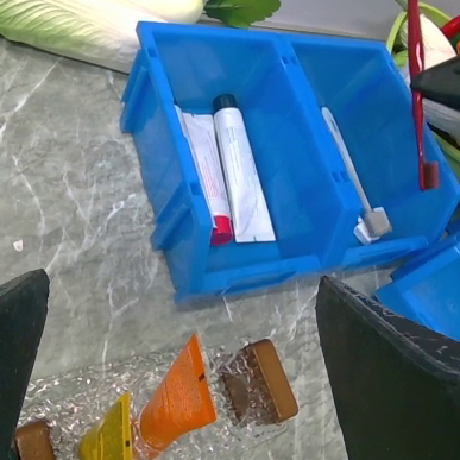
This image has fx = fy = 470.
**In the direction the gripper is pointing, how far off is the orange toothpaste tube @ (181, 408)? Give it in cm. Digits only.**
0.7

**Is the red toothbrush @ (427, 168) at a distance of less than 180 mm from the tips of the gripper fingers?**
no

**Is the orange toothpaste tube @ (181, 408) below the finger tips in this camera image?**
yes

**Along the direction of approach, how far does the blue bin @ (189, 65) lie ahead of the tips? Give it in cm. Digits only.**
34.3

